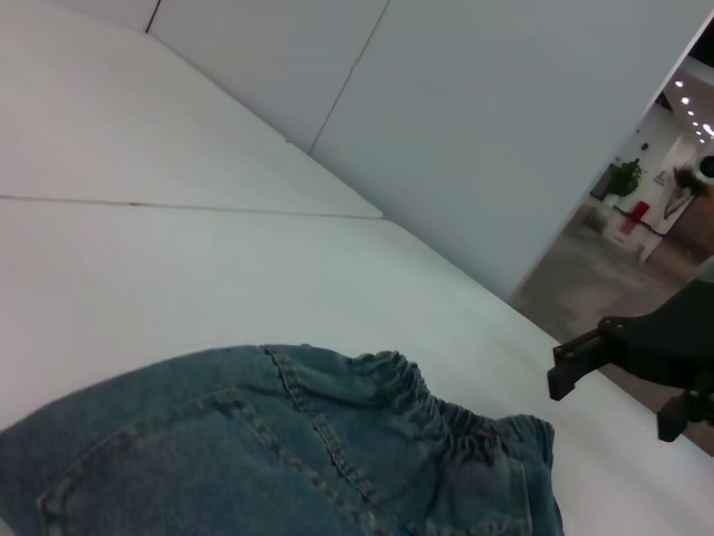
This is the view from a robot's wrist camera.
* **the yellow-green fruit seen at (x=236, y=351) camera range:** No yellow-green fruit in view
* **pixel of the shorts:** (x=280, y=448)
